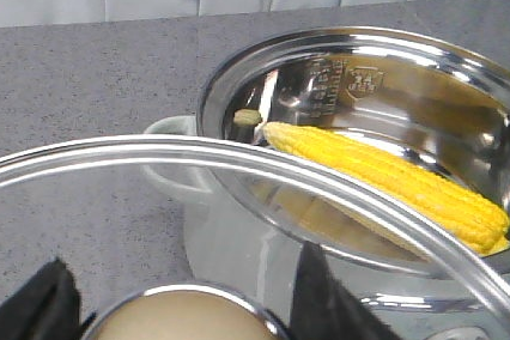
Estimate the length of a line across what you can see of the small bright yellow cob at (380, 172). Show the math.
Actual span ≈ 16.9 cm
Opposite edges: (286, 123), (507, 239)
Span in the image = √((507 − 286)² + (239 − 123)²) = 250 px
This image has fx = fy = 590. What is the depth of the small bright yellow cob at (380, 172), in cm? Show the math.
Distance = focal length × actual span ÷ span in the image = 590 × 16.9 ÷ 250 = 39.9 cm
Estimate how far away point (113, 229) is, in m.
0.474
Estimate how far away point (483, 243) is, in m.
0.363
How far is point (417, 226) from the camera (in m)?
0.187
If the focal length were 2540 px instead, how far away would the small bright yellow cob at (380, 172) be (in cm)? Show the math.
Distance = focal length × actual span ÷ span in the image = 2540 × 16.9 ÷ 250 = 171.7 cm
